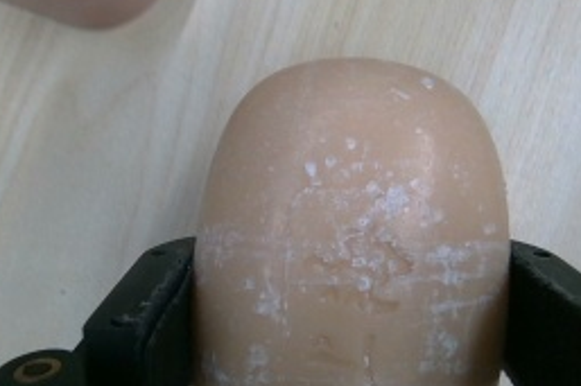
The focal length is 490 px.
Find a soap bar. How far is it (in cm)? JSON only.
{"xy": [351, 256], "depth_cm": 7.2}
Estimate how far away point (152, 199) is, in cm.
13.4
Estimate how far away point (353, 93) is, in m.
0.077
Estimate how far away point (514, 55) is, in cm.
13.3
